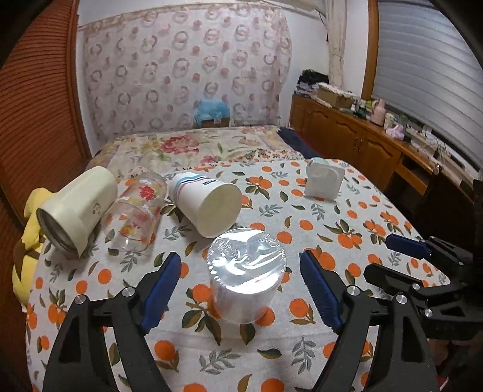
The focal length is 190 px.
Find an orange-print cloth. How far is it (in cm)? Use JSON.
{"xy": [282, 351], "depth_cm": 12.9}
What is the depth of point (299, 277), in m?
0.193
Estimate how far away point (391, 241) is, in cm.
15.9
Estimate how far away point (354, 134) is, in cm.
124.8
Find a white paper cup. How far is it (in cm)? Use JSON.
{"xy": [210, 203], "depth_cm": 19.8}
